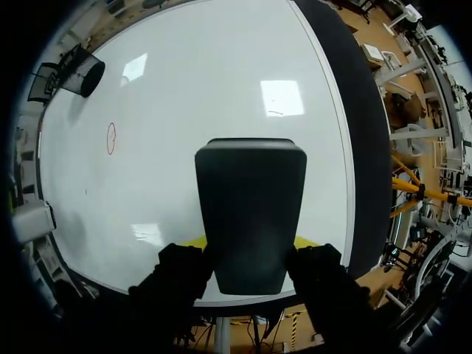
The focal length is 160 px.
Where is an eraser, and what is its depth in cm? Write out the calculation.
Location: (251, 214)
Endpoints: (202, 216), (299, 216)
Apparent size = 299 - 202 = 97 px
Actual size: about 4.9 cm
Distance from the camera = focal length * actual size / apparent size = 160 * 4.9 / 97 = 8.1 cm
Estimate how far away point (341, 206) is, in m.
0.19
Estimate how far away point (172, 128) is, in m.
0.17
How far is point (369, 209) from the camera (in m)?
0.20
